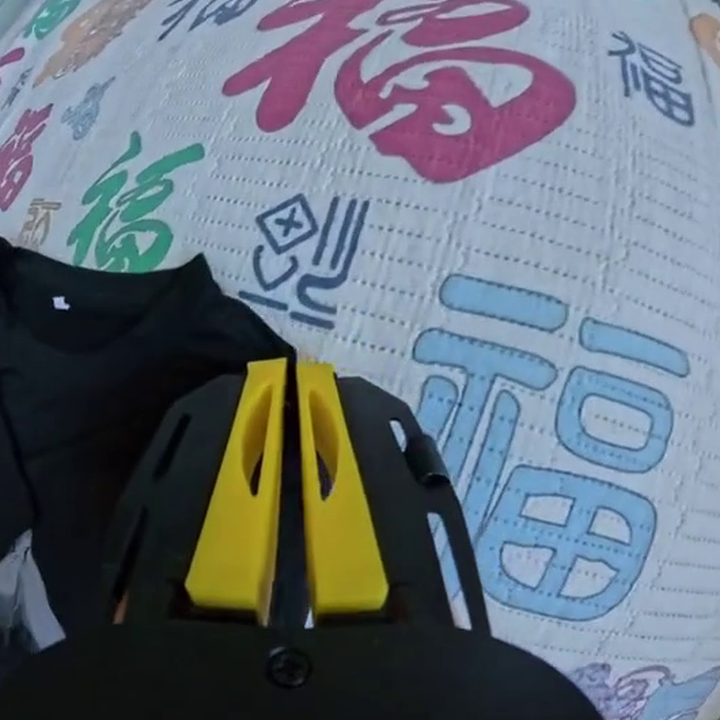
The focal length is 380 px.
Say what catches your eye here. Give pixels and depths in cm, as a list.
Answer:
- shirt [49,419]: 19.4 cm

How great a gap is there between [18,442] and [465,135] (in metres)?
0.346

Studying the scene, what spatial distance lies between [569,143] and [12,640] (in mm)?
562

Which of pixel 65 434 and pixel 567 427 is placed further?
pixel 65 434

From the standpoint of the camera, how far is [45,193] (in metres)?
0.226

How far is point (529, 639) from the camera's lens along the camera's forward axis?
14.1cm

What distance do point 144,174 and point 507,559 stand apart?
290 millimetres

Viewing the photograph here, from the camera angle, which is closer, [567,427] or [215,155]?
[567,427]

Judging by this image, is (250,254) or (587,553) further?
(250,254)

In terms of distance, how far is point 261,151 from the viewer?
18.5cm

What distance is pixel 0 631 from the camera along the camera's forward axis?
0.646 feet

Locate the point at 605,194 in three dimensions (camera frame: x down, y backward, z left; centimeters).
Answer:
(-7.7, -15.4, -11.9)

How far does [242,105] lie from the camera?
0.192 metres

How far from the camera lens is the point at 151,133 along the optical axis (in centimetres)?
20.4

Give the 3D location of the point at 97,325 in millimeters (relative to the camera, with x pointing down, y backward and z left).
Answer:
(-22, -191, 155)

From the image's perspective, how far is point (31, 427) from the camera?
197 mm

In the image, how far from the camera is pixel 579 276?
154mm

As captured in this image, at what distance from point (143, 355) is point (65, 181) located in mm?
181
